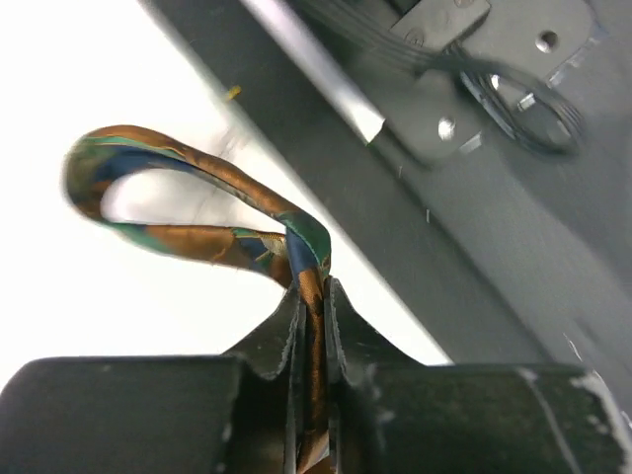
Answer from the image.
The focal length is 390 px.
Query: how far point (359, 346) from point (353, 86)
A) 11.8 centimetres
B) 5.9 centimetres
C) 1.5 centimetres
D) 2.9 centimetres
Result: A)
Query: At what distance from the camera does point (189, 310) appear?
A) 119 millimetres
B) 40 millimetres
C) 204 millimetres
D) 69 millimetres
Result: C)
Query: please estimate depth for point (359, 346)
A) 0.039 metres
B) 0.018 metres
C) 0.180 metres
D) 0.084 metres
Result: D)
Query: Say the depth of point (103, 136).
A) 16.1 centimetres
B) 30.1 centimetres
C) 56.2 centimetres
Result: A)
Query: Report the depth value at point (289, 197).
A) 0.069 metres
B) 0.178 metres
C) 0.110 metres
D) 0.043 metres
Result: B)
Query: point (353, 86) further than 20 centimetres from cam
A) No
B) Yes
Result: A)
